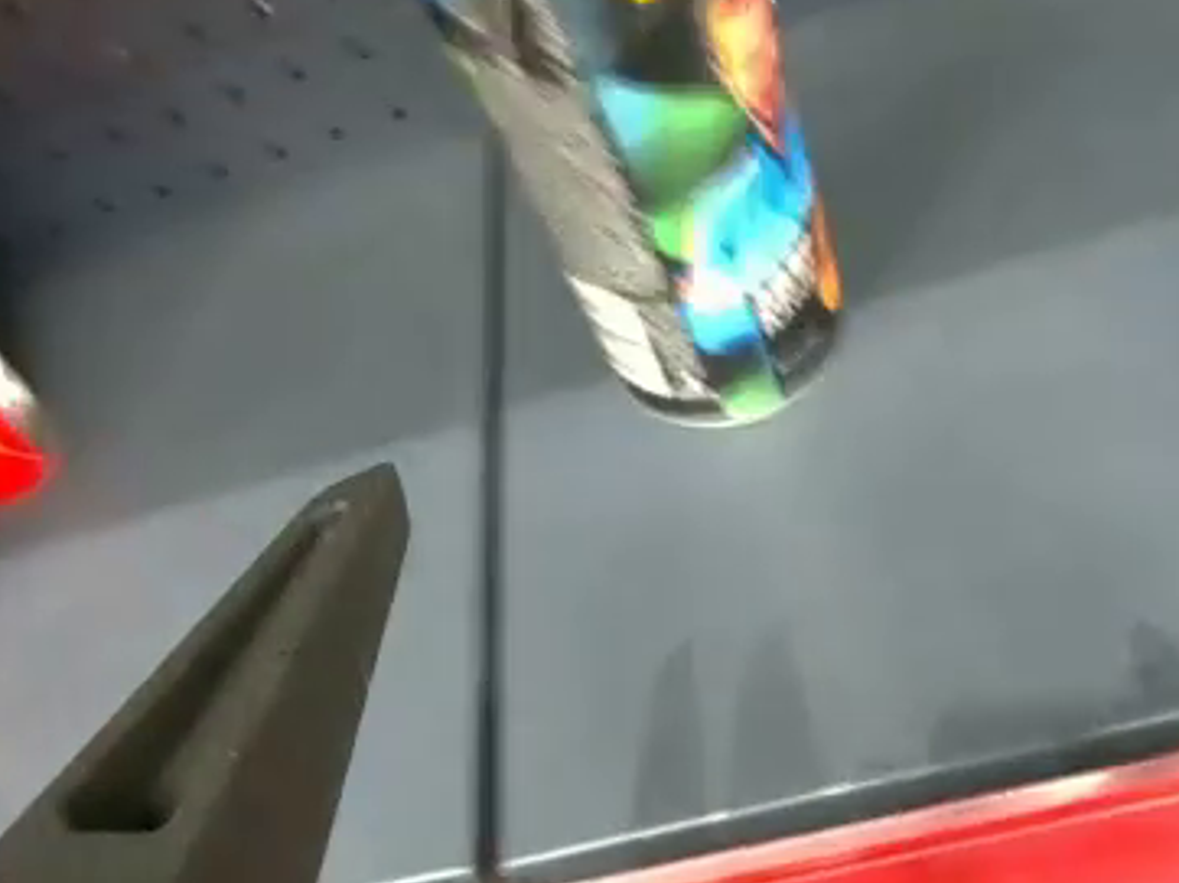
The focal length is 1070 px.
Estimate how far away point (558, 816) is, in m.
0.229
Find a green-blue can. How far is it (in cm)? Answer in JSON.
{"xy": [666, 177], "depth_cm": 22.3}
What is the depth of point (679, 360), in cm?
26.5
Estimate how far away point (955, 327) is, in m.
0.279
